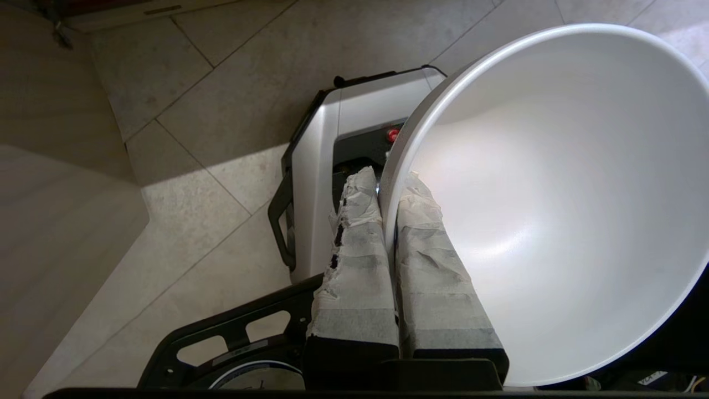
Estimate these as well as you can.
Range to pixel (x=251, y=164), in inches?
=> 37in
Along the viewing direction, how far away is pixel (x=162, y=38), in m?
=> 0.80m
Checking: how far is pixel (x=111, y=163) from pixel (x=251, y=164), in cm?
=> 32cm
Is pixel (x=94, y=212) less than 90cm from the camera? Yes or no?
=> Yes
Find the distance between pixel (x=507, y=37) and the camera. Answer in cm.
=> 103cm
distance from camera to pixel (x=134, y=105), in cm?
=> 82cm
